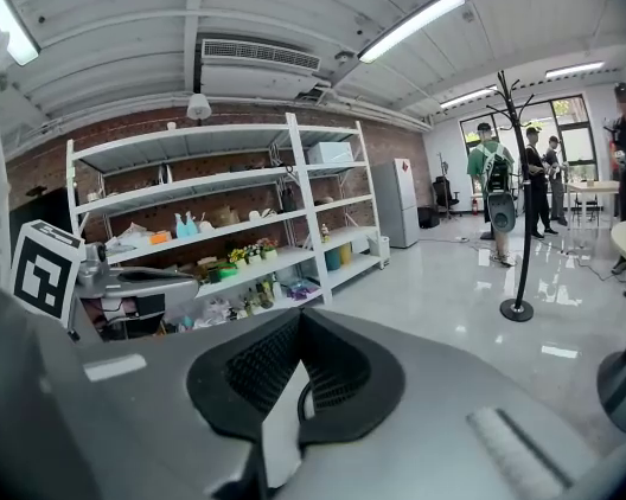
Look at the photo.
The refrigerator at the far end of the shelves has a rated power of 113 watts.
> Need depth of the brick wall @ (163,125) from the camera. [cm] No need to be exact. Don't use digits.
one hundred twenty-three centimetres
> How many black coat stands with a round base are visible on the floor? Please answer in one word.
One
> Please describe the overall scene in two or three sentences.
The photo shows a bright indoor room with a glossy pale floor, seen over a grey and black gripper in the foreground. White shelves holding assorted items, including bottles and flowers, stand on the left, with a refrigerator beyond them. On the right, several people stand near a coat stand, a table and large windows.
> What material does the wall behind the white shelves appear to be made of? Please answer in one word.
Brick
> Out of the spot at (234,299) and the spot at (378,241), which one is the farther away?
the spot at (378,241)
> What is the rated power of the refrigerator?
The refrigerator has a rated power of 113 watts.
